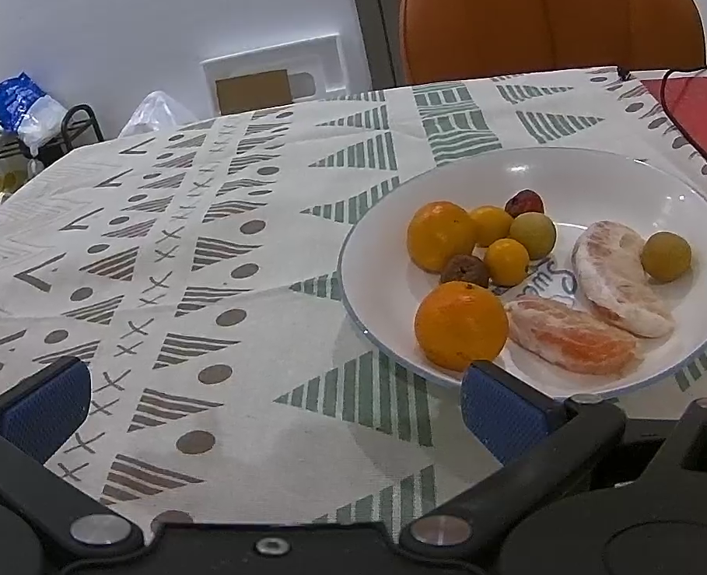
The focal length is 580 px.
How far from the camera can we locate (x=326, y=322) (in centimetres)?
31.2

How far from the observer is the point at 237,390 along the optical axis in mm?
282

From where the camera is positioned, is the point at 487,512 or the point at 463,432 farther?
the point at 463,432

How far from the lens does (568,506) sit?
0.06 meters

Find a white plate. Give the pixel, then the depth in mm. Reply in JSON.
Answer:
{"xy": [677, 192], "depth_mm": 287}

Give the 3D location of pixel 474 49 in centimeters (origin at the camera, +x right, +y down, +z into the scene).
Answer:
(17.3, -32.0, 73.9)

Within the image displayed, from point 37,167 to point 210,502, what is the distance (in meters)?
1.98

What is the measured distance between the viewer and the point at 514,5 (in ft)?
2.44

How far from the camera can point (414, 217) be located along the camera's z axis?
0.32 m

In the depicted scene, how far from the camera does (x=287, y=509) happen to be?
0.727 ft

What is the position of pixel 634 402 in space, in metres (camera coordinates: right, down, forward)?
(0.124, 0.052, 0.230)

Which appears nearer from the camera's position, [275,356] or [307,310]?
[275,356]

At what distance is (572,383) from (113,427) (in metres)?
0.22

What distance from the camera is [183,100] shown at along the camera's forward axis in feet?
5.95

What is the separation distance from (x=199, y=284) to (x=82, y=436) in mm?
132

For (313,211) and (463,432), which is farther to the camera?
(313,211)

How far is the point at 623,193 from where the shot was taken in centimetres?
31.3

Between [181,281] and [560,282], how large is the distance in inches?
9.28
